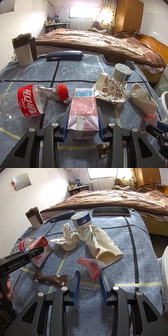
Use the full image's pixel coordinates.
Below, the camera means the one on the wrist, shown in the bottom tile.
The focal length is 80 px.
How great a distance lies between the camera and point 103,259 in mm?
138

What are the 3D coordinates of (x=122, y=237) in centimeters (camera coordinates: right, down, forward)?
(9.1, -3.6, 17.4)

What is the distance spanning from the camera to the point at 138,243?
0.479ft

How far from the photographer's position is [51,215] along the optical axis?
70.3 cm

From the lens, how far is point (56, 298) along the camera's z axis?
6.2 centimetres

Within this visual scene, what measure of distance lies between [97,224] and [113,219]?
60 millimetres

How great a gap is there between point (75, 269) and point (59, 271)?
38mm

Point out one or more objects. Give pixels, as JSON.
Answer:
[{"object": "clear plastic cup", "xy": [90, 273]}]

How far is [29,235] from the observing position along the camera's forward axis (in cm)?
38.0

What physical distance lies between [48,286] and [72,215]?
0.320 meters

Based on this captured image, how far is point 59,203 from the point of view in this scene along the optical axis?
35.33 inches

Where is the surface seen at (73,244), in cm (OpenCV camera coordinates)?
(-2.5, -1.8, 19.3)

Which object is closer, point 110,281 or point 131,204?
point 110,281

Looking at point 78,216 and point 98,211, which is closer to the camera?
point 78,216

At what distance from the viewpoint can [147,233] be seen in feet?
0.577

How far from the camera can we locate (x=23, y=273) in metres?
0.194

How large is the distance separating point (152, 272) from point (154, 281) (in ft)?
0.061

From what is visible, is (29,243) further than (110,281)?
Yes
